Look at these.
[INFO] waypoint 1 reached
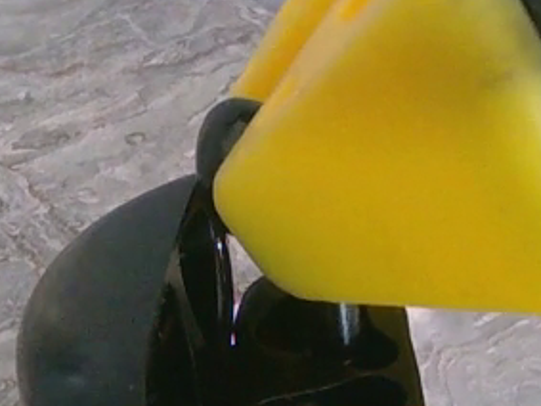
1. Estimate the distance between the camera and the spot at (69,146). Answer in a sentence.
That's 0.444 m.
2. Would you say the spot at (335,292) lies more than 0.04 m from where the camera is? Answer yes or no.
yes
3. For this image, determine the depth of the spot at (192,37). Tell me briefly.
0.573 m.
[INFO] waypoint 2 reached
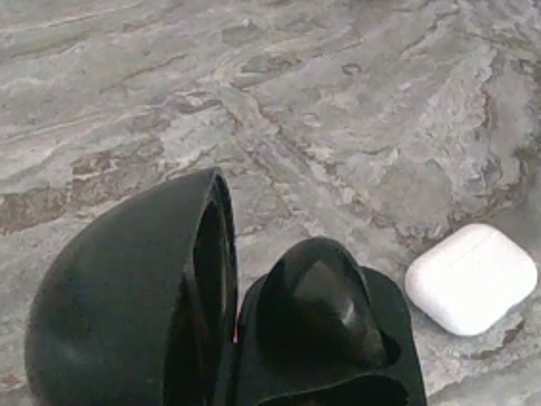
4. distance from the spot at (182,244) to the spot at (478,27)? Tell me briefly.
Around 0.500 m.
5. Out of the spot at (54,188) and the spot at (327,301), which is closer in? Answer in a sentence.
The nearer one is the spot at (327,301).
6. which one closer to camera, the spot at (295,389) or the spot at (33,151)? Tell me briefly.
Going with the spot at (295,389).
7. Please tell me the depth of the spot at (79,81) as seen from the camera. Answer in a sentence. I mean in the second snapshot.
The camera is 0.448 m from the spot at (79,81).
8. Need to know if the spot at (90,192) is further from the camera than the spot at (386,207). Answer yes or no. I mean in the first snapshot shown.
yes
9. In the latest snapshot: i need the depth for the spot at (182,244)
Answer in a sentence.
That's 0.071 m.
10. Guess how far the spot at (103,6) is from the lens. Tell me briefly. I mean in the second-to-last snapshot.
Somewhere near 0.597 m.
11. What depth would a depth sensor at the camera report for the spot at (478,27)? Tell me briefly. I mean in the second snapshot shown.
About 0.529 m.
